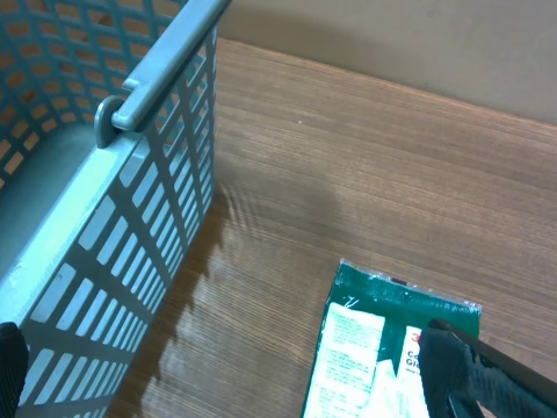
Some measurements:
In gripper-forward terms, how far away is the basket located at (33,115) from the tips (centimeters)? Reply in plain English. The basket located at (33,115) lies ahead of the gripper tips, along the gripper axis, by 37.4 cm.
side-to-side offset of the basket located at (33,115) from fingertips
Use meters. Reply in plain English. The TCP must translate sideways to align with the basket located at (33,115), by 0.226 m to the left.
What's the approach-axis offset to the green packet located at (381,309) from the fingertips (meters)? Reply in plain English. The fingertips would come level with the green packet located at (381,309) after a forward move of 0.210 m.
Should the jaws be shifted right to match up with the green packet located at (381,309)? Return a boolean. True
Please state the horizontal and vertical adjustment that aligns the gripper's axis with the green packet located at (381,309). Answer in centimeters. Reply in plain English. The alignment correction needed for the green packet located at (381,309) in the gripper frame is 15.0 cm to the right and 17.1 cm down.
